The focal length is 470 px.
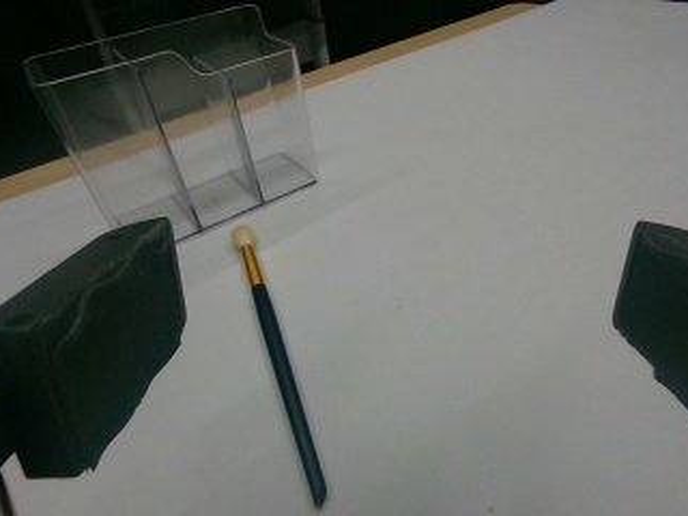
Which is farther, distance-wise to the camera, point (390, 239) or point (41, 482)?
point (390, 239)

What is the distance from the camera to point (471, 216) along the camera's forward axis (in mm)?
260

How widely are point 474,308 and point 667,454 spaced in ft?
0.289

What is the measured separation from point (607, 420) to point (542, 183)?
0.158 metres

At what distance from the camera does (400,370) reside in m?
0.188

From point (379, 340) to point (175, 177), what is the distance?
0.145m

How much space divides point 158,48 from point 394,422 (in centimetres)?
24.7

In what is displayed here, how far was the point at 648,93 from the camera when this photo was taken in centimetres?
35.6

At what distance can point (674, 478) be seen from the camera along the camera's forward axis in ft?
0.464

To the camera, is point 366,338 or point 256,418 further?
point 366,338

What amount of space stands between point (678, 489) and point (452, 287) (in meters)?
0.113

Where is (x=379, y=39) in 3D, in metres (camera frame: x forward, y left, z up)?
(2.466, -0.191, 1.160)

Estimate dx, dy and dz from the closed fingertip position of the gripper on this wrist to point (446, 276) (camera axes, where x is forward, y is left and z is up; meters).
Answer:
(0.119, -0.040, -0.013)

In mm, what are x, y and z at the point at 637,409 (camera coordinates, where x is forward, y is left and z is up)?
(160, -105, -54)

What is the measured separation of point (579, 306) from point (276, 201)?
0.613 ft

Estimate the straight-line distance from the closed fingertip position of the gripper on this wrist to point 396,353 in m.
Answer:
0.099

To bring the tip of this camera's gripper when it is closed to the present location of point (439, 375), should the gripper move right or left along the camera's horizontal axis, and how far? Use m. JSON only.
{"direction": "right", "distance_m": 0.028}

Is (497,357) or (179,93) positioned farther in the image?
(179,93)

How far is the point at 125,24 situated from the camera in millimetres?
1530

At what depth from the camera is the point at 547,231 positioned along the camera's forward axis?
0.242 m

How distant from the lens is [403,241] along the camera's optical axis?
0.825ft

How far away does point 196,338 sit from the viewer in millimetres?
217

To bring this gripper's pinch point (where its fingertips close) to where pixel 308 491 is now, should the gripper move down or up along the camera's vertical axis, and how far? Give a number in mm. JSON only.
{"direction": "down", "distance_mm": 83}

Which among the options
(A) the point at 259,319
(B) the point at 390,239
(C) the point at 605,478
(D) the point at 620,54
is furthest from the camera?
(D) the point at 620,54

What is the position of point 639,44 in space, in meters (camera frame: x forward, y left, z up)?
(0.445, -0.294, 0.213)

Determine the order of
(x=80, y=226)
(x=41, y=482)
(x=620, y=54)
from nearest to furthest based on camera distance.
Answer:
(x=41, y=482) < (x=80, y=226) < (x=620, y=54)

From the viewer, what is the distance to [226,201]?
281 mm
